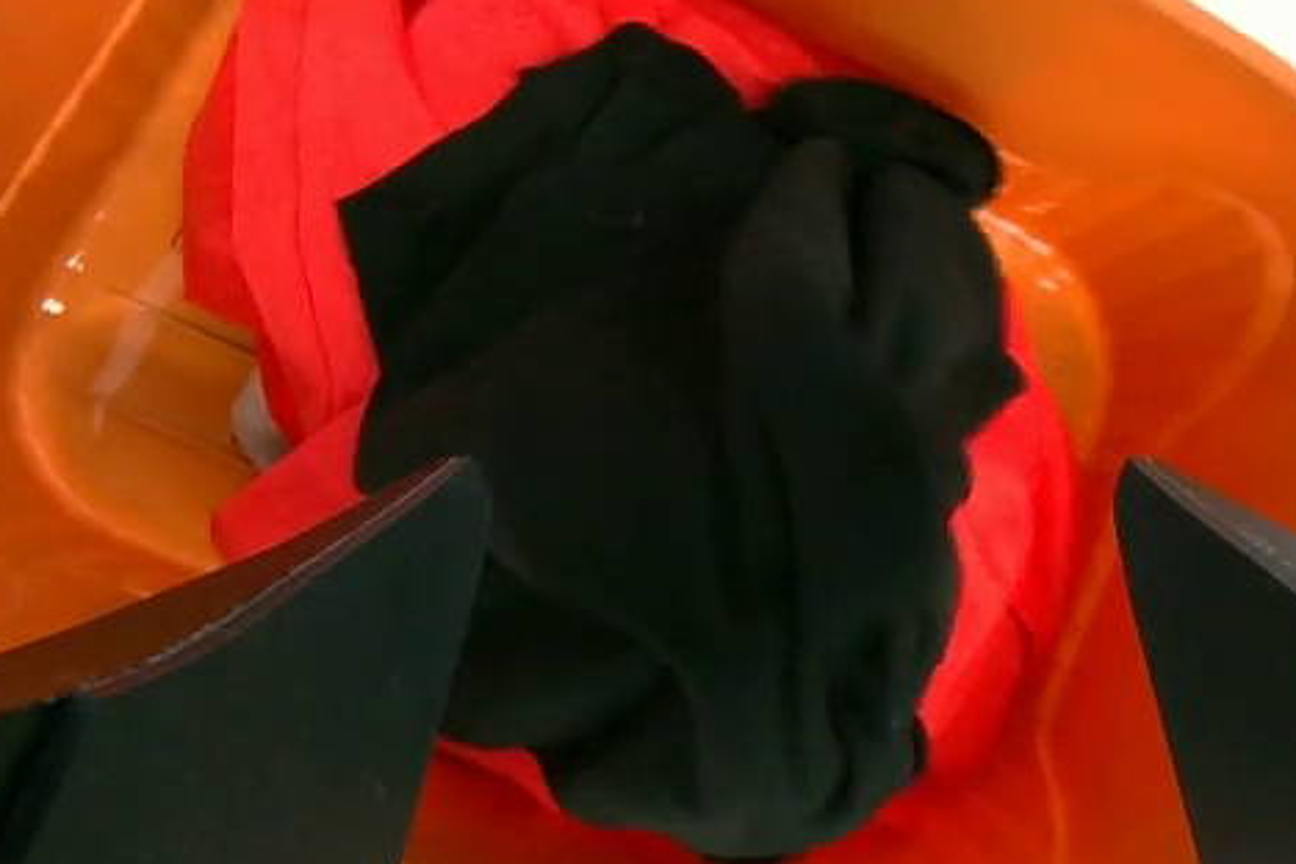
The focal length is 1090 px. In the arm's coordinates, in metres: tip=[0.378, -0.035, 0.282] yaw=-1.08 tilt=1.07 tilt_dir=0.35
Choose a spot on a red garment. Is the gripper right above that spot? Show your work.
Red garment: at (389, 40)
Where the gripper would land: (693, 509)
Error right in the image ≈ -0.082 m
Error up in the image ≈ 0.135 m
Image right, in the arm's axes = (cos(yaw), sin(yaw)) = (cos(-1.08), sin(-1.08)) = (0.471, -0.882)
Image up, in the arm's axes = (-sin(yaw), cos(yaw)) = (0.882, 0.471)
Move = error right × image right + error up × image up = -0.082 × (0.471, -0.882) + 0.135 × (0.882, 0.471) = (0.080, 0.136) m
Goal = tip + move = (0.378, -0.035) + (0.080, 0.136) = (0.458, 0.101) m
Length of the move = √(0.080² + 0.136²) = 0.158 m
Lined up (within 0.02 m)? 0.158 ≥ 0.02, so no
